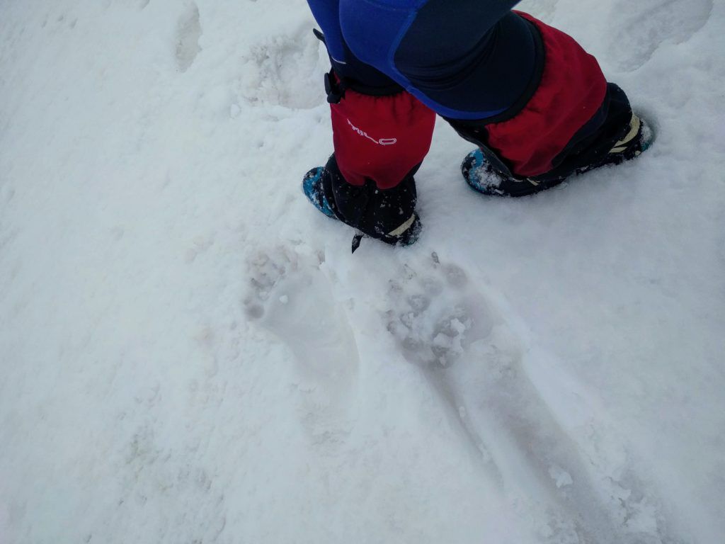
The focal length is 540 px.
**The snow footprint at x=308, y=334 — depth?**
Close to 862 millimetres.

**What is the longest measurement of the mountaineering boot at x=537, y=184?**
270 millimetres, roughly.

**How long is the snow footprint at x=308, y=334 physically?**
I'd guess 324 millimetres.

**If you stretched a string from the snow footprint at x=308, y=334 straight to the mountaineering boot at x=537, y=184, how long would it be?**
Somewhere around 415 millimetres.

